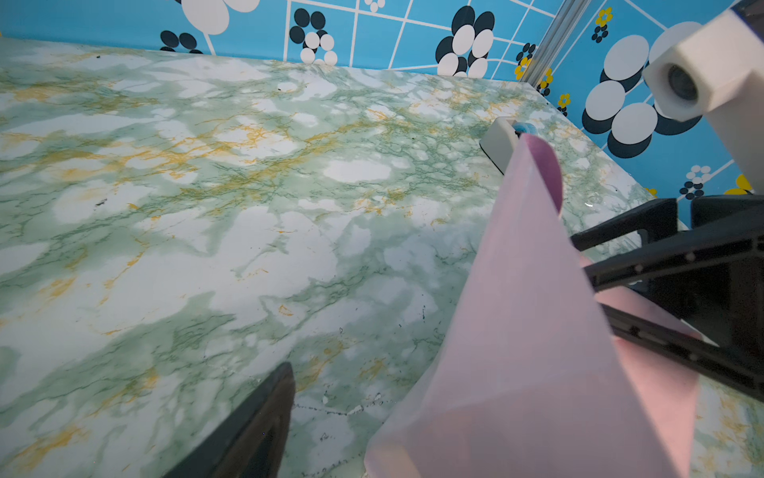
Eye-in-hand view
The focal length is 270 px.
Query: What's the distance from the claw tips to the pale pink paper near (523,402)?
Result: About 4.2 cm
